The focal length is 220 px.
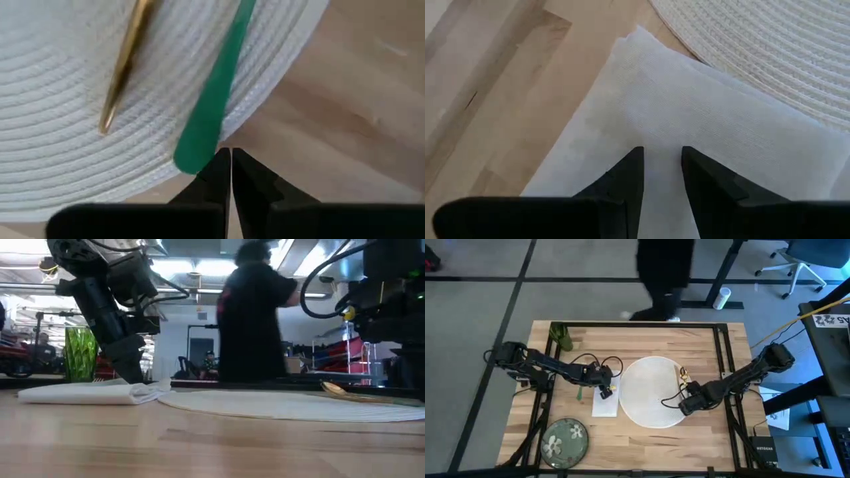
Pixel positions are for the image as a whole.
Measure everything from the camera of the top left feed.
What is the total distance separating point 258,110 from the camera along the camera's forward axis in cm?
11.6

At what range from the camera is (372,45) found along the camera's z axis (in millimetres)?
108

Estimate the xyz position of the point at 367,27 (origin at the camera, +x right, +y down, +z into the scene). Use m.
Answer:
(0.076, -0.045, 0.106)

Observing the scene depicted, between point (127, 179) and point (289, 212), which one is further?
point (127, 179)

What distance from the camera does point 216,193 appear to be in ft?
0.200

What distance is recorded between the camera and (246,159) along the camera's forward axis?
8.7 centimetres

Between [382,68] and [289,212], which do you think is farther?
[382,68]

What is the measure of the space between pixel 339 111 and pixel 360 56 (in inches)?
1.14

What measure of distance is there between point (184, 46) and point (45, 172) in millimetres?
104

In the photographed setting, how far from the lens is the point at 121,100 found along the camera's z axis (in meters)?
0.111

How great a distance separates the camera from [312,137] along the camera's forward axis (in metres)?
0.120

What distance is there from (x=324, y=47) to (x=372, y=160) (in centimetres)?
7.1

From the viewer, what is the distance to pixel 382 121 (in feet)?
0.389

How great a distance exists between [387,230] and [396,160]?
0.385 ft

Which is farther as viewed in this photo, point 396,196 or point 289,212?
point 396,196

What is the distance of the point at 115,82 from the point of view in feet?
0.355

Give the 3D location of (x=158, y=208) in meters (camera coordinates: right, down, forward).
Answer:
(-0.009, 0.014, 0.034)
